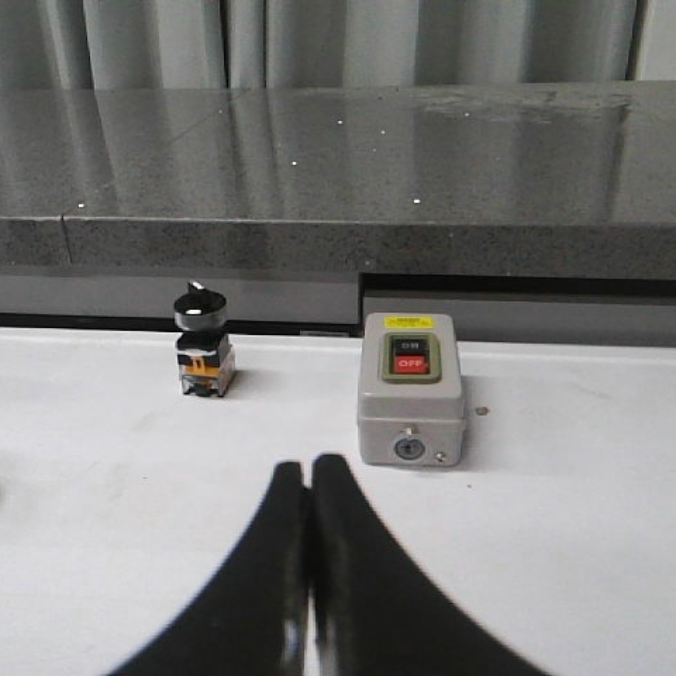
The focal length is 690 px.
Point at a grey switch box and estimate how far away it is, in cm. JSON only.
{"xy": [410, 376], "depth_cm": 38.5}
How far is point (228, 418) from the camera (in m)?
0.45
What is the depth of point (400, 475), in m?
0.39
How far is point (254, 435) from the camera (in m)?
0.43
